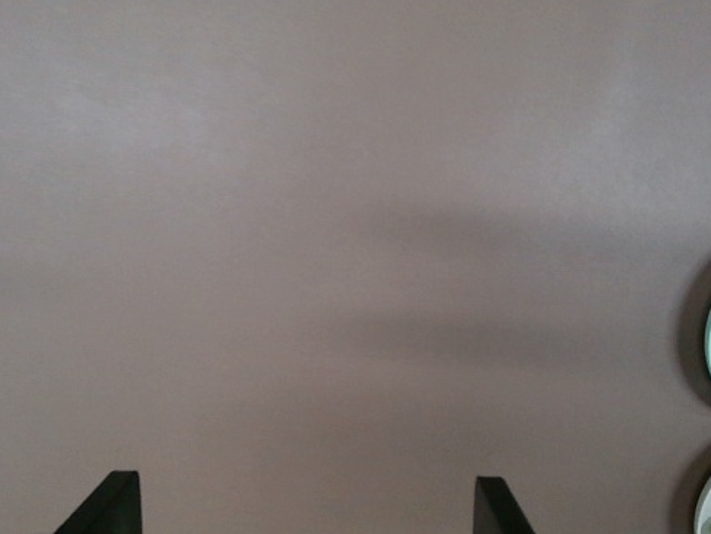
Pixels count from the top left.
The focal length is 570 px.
<question>How far away from the viewer does pixel (32, 294) sit? Reply in plain English.</question>
<answer>The depth is 0.479 m.</answer>
<question>Do you think pixel (483, 518) or pixel (56, 34) is closer to the camera? Reply in plain English.</question>
<answer>Pixel (483, 518) is nearer the lens.</answer>
<question>So how far away from us is pixel (540, 114) in this picture? Reply in plain English.</question>
<answer>Estimated at 0.493 m.</answer>
<question>In the actual world, pixel (32, 294) is how far from pixel (56, 34)? Reply in plain English.</question>
<answer>That's roughly 0.215 m.</answer>
<question>Find the distance between pixel (300, 501) and the camera. Reply in plain English.</question>
<answer>The camera is 0.530 m from pixel (300, 501).</answer>
<question>Let me know the depth of pixel (193, 119). Reply in plain English.</question>
<answer>That's 0.469 m.</answer>
<question>How far into the scene is pixel (692, 436), counting from the camera? Reply in plain English.</question>
<answer>The camera is 0.555 m from pixel (692, 436).</answer>
